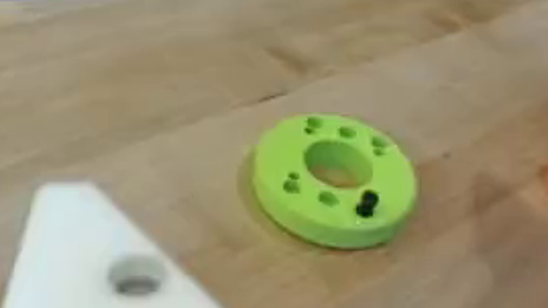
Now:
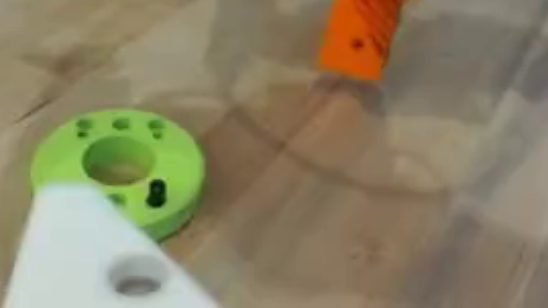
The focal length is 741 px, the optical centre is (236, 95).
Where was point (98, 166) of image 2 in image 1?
[318, 163]
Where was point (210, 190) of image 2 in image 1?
[416, 218]
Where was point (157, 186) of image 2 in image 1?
[370, 198]
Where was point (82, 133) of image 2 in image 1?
[309, 130]
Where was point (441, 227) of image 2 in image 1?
out of view
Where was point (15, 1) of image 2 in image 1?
out of view
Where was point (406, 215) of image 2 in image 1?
out of view
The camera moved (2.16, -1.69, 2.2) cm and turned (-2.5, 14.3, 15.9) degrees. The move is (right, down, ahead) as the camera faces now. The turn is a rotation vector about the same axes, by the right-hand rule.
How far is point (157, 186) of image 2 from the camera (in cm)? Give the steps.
Same point in image 1: (370, 198)
Lens distortion: small
Without the rotation = (370, 198) rotated by (2.5, -14.3, -15.9) degrees = (204, 150)
Shift in x = 204 - 157 = 47 px
Pixels from centre = 204 - 236 = -32 px
Depth = (focal length * move right - pixels from centre * move ahead) / shift = (741 * 2.16 - (-32) * 2.2) / 47 = (1600.56 - (-70.4)) / 47 = 1670.96 / 47 = 35.6 cm
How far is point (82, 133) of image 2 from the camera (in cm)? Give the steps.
Same point in image 1: (309, 130)
Lens distortion: small
Without the rotation = (309, 130) rotated by (2.5, -14.3, -15.9) degrees = (128, 102)
Shift in x = 128 - 82 = 46 px
Pixels from centre = 128 - 236 = -108 px
Depth = (focal length * move right - pixels from centre * move ahead) / shift = (741 * 2.16 - (-108) * 2.2) / 46 = (1600.56 - (-237.6)) / 46 = 1838.16 / 46 = 40.0 cm
